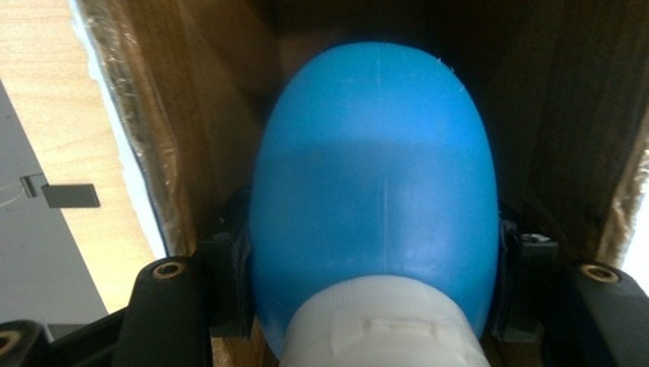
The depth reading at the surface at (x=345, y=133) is 0.071 m.
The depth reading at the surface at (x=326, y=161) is 0.071 m.
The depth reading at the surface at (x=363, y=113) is 0.072 m.
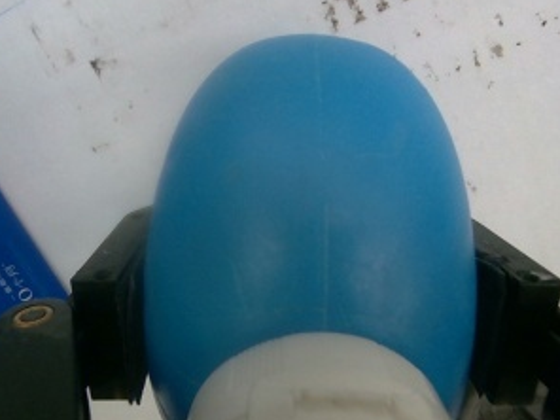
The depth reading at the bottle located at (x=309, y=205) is 0.069 m.
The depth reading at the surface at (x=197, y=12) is 0.190 m.
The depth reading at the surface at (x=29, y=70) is 0.195 m.
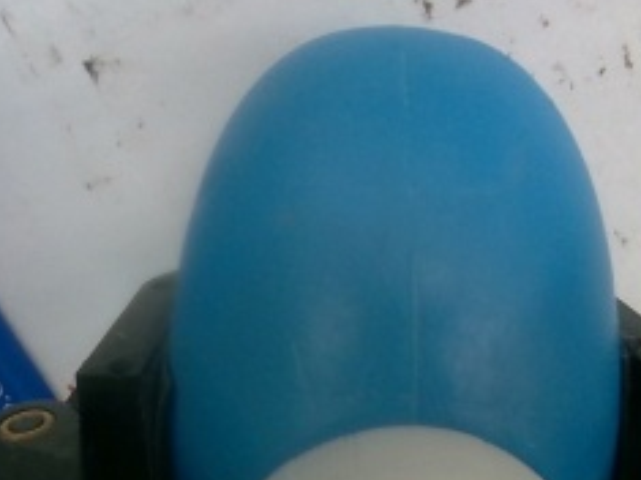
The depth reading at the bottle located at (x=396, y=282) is 0.071 m.
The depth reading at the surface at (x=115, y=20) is 0.205 m.
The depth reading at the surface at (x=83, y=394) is 0.071 m.
